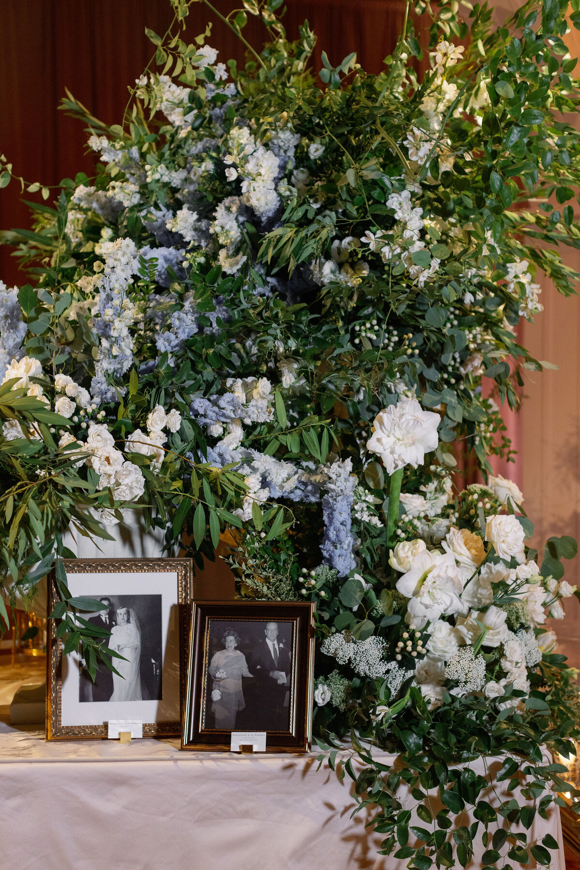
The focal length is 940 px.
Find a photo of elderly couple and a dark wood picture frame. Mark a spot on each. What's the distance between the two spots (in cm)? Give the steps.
Photo of elderly couple: at (249, 675), depth ≈ 145.9 cm
Dark wood picture frame: at (56, 645), depth ≈ 148.8 cm
Difference in the image plane ≈ 30.9 cm
Depth difference = 148.8 - 145.9 = 2.9 cm
Straight-line distance = sqrt(difference in the image plane^2 + depth difference^2) = sqrt(30.9^2 + 2.9^2) = 31.0 cm
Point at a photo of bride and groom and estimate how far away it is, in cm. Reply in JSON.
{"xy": [132, 648], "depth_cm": 149.5}
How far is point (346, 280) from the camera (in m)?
1.556
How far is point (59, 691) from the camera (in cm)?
148.0
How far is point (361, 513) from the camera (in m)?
1.525
